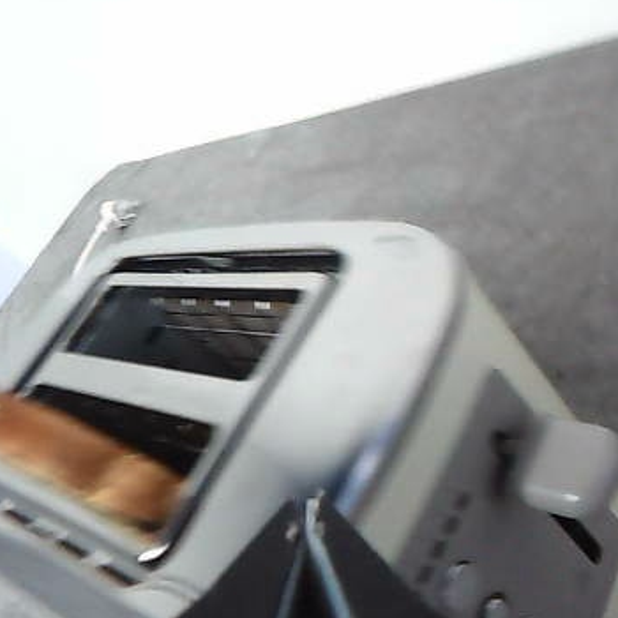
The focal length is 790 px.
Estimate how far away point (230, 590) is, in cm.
9.6
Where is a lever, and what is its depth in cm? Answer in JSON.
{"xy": [567, 467], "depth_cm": 21.1}
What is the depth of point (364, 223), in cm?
25.6
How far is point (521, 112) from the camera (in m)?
0.567
